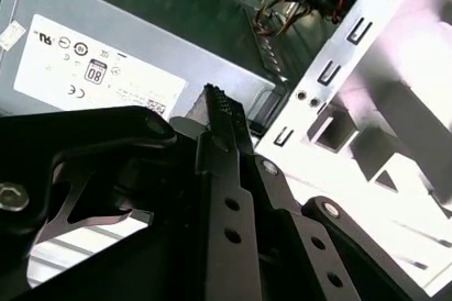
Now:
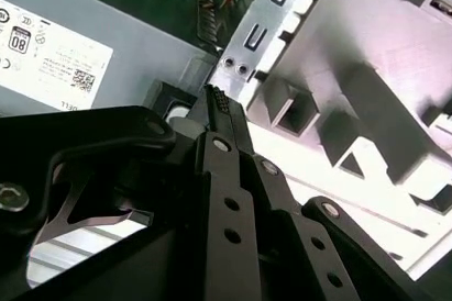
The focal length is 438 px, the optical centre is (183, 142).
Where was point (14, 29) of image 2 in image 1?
[92, 61]
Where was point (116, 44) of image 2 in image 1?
[189, 76]
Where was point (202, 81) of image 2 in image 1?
[267, 110]
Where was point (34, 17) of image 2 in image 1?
[112, 50]
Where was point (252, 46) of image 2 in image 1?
[325, 81]
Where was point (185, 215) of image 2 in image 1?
on the gripper
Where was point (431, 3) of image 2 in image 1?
out of view
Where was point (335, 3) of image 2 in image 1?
hidden
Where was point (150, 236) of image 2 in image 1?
on the gripper
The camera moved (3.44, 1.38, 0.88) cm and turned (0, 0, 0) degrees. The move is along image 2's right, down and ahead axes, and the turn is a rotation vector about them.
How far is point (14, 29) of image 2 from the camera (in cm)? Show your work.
In image 1: (92, 61)
Lens distortion: small
Without the rotation = (92, 61) rotated by (0, 0, 0) degrees = (92, 61)
Parallax in x = 92 - 14 = 78 px
Pixels from centre = 92 - 183 = -91 px
Depth = (focal length · move right - pixels from centre · move ahead) / parallax = (438 · 3.44 - (-91) · 0.88) / 78 = (1506.72 - (-80.08)) / 78 = 1586.8 / 78 = 20.3 cm
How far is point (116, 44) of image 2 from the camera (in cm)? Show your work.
In image 1: (189, 76)
Lens distortion: small
Without the rotation = (189, 76) rotated by (0, 0, 0) degrees = (189, 76)
Parallax in x = 189 - 116 = 73 px
Pixels from centre = 189 - 183 = 6 px
Depth = (focal length · move right - pixels from centre · move ahead) / parallax = (438 · 3.44 - 6 · 0.88) / 73 = (1506.72 - 5.28) / 73 = 1501.44 / 73 = 20.6 cm
